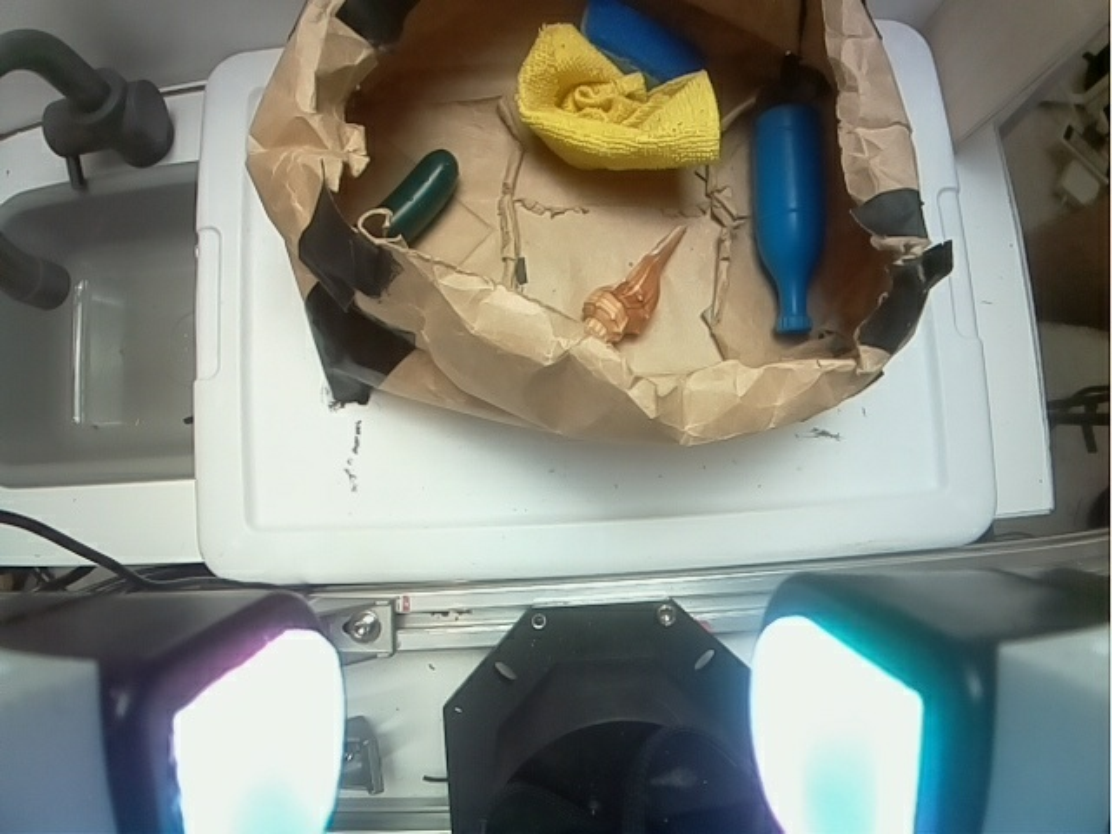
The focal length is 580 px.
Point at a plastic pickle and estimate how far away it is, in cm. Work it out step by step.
Position in the image: (417, 193)
Endpoints: (403, 181), (440, 215)
Size in pixels = √((440 - 403)² + (215 - 181)²) = 50 px
True size ≈ 2.4 cm
Distance = focal length · true size / size in pixels = 580 · 2.4 / 50 = 27.8 cm
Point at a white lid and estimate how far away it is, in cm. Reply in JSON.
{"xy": [593, 497], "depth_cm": 28.5}
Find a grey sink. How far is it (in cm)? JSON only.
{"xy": [86, 330], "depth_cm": 31.5}
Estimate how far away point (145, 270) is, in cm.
31.5
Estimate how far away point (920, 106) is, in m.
0.291
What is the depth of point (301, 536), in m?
0.290
